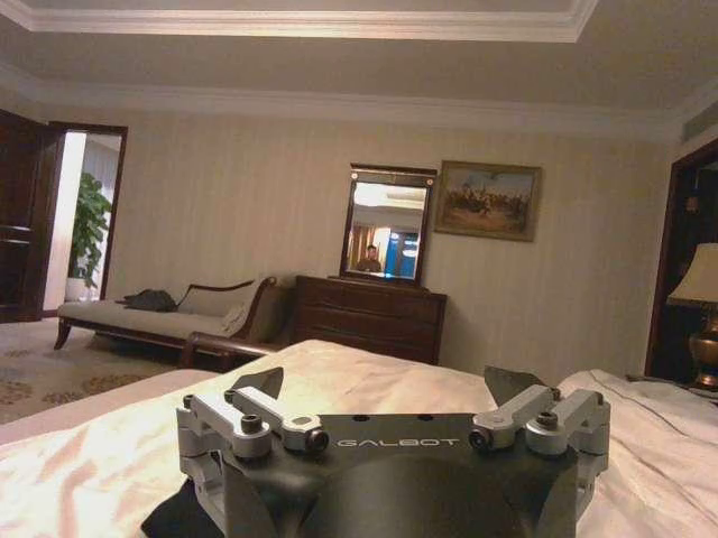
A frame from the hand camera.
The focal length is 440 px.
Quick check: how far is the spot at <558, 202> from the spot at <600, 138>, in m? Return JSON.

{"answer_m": 0.58}

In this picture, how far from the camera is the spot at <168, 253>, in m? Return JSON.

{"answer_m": 4.04}

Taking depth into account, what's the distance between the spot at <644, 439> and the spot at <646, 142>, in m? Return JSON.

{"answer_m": 3.14}

